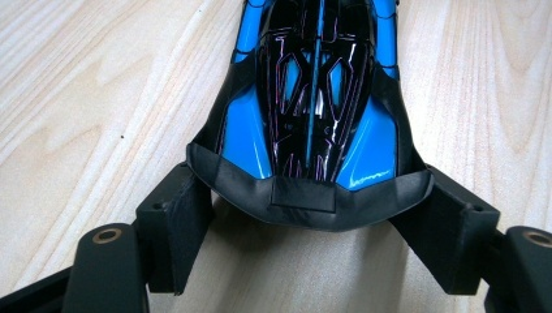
At what distance from the camera does pixel (x=401, y=245) appear? Answer: ~9.9 cm
How far into the scene is pixel (x=27, y=121), counting from the camera? Answer: ~12.1 cm
Depth reading at pixel (x=106, y=278)? Answer: ~5.0 cm
